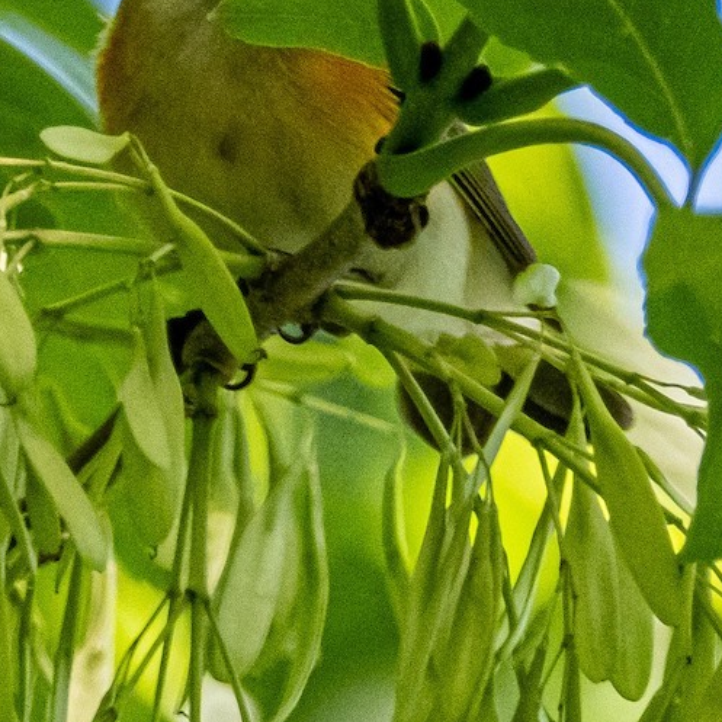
the winged seed pod seen at x=632, y=509 further than 200 mm from cam
Answer yes or no. Answer: yes
What's the depth to the surface at x=281, y=191? In millimetres, please. A rough figure will do. Digits only. Answer: 533
Quick one: depth of the surface at x=342, y=121? In millimetres, please. A rough figure will do. Digits only. Answer: 532
What's the camera depth reading for the surface at x=544, y=182? In millimetres, please. A rough figure will do. Digits only. Answer: 500
Depth reading at the surface at x=143, y=38? In millimetres, please. A rough figure will do. Digits only. Answer: 548
Please compute the straight-line distance between the surface at x=544, y=182 and the winged seed pod seen at x=632, y=509. In millimetres, please. A rough figure will do. Digits only. Answer: 173
What is the direct line distance between the surface at x=143, y=38 and the surface at x=342, y=121? In millimetres, please. A rough figure will do. Digits only. Answer: 43
